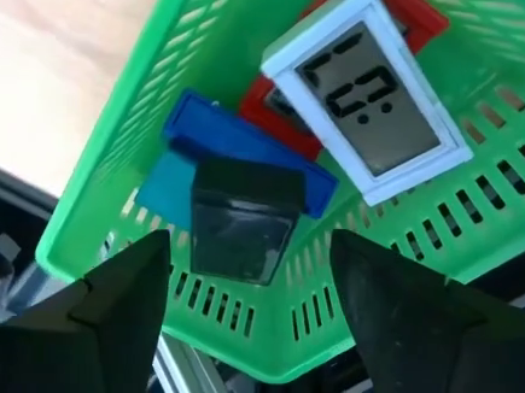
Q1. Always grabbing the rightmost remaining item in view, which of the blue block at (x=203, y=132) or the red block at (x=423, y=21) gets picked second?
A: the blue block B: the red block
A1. A

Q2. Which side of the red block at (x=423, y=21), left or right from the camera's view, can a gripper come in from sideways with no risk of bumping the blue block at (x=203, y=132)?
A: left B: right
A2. B

